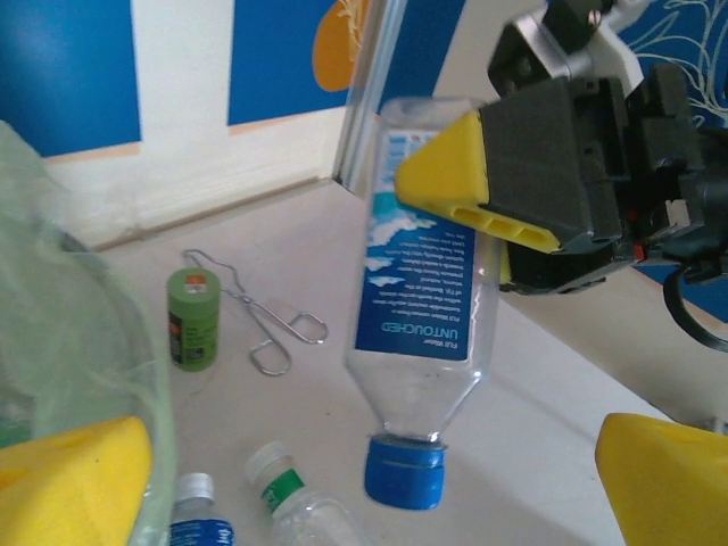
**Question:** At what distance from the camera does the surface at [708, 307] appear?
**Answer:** 58.7 cm

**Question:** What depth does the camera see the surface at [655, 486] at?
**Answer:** 7.6 cm

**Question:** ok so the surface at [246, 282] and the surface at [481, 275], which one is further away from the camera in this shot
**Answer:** the surface at [246, 282]

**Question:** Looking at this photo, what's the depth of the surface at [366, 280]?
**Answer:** 16.9 cm

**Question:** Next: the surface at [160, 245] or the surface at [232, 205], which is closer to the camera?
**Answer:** the surface at [160, 245]

